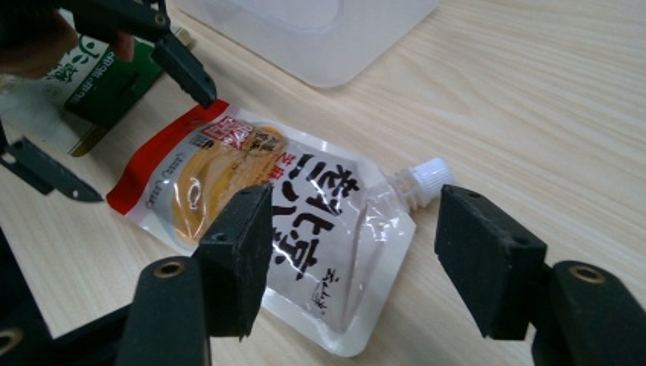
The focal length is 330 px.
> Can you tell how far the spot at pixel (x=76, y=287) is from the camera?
Roughly 172 mm from the viewpoint.
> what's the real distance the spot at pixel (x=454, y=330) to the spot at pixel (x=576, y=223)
79 mm or so.
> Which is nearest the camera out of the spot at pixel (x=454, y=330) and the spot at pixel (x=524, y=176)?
The spot at pixel (x=454, y=330) is nearer the lens.
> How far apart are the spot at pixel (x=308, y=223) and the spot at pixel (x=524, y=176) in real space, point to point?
About 114 mm, straight-line.
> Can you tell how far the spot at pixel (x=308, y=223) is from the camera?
Maybe 151 mm.
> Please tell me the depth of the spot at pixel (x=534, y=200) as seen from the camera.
That's 162 mm.
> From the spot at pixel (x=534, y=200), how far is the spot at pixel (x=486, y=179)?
Around 24 mm, point to point.
